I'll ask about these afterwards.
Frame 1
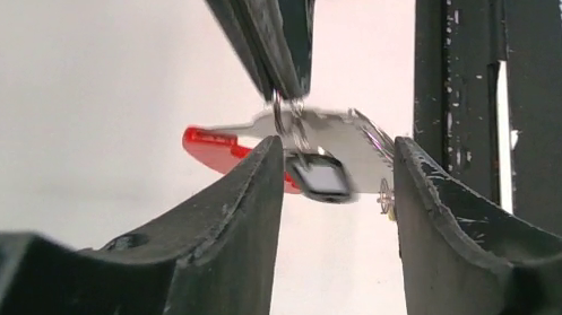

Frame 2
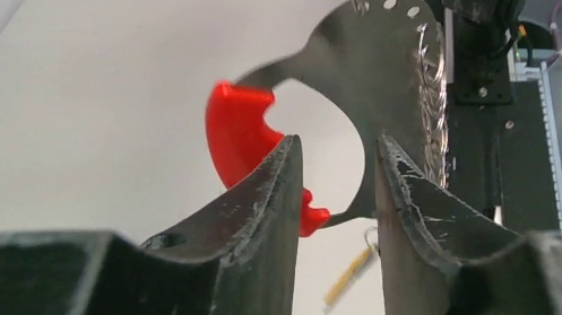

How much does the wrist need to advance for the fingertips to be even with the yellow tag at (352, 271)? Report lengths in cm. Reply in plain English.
9.4 centimeters or so.
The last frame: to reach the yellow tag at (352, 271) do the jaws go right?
yep
